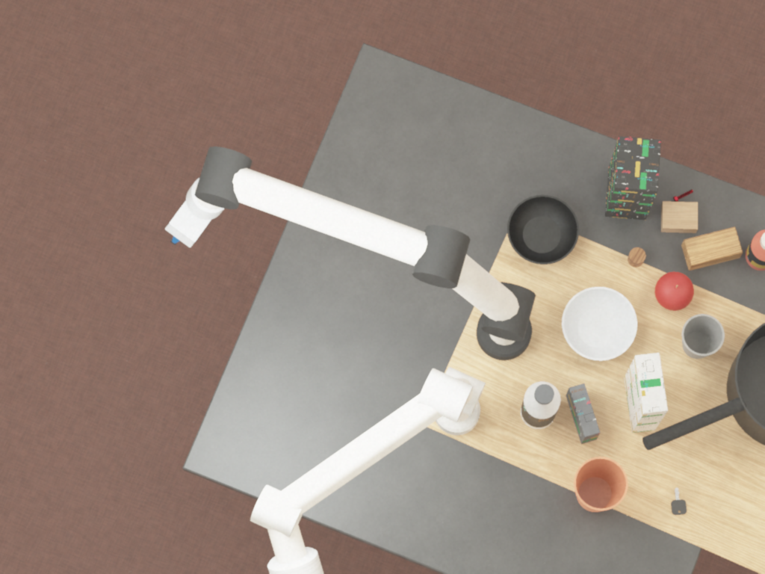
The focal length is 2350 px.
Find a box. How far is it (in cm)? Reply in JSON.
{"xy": [583, 413], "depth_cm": 366.7}
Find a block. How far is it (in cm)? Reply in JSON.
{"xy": [679, 217], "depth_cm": 378.6}
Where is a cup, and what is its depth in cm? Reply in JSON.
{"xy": [702, 335], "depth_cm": 376.1}
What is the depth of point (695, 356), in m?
3.722
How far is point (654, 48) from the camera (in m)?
4.690
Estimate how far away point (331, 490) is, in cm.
324.8
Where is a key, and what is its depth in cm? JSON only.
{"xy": [678, 504], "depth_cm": 370.1}
